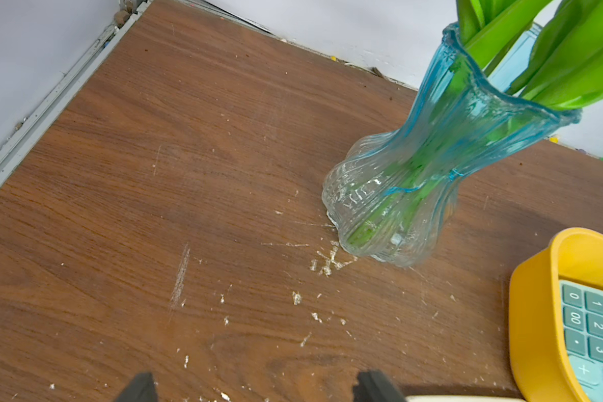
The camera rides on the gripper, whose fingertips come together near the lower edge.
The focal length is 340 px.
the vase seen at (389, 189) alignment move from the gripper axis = 11.0 centimetres to the right, 3.1 centimetres down
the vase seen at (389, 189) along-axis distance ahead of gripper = 18.2 centimetres
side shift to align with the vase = 11.0 centimetres to the right
